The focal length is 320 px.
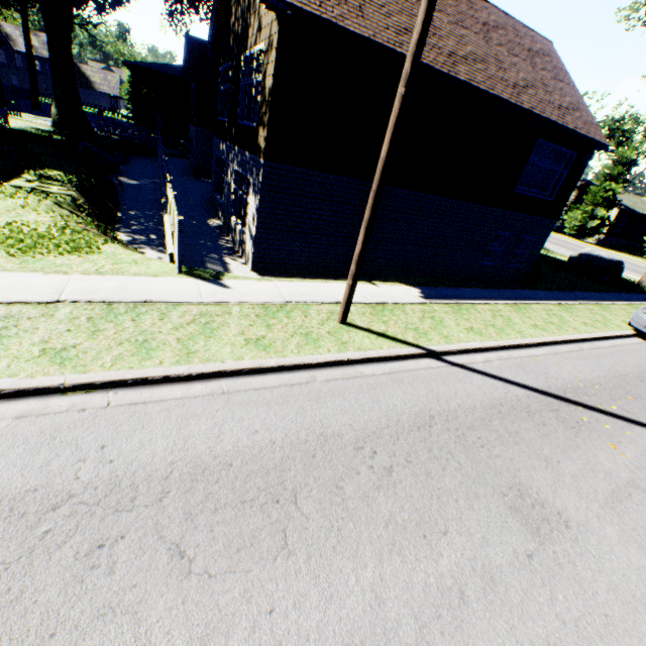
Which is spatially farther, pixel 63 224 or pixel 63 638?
pixel 63 224

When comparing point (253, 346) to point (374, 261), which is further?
point (374, 261)

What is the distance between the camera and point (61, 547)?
2.58 metres

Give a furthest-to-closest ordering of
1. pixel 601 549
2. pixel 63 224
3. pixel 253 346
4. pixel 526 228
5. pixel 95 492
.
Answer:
pixel 526 228
pixel 63 224
pixel 253 346
pixel 601 549
pixel 95 492

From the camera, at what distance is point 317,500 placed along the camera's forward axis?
3.38 m

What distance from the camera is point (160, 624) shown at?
7.59 feet

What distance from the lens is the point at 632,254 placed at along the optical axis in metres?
38.2

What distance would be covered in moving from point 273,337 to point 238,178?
9.01m

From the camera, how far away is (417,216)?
12.7m

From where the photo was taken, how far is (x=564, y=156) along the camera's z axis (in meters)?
14.3

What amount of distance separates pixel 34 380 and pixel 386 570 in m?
4.37

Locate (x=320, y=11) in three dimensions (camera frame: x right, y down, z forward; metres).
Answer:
(-0.06, -7.87, 8.16)

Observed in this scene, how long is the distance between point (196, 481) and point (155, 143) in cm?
3832

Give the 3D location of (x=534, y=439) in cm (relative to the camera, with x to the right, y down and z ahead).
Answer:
(326, 180, 498)

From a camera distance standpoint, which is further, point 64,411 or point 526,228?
point 526,228

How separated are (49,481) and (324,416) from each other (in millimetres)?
2952

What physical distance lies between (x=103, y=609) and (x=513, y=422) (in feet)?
18.1

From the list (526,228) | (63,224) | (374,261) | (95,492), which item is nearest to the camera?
(95,492)

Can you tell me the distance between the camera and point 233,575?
265 cm

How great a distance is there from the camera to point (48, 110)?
4019 cm

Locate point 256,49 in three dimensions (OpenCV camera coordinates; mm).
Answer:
(-1989, -8215, 9719)

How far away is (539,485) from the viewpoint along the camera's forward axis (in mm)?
4199

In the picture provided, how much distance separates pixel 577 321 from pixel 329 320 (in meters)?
8.85
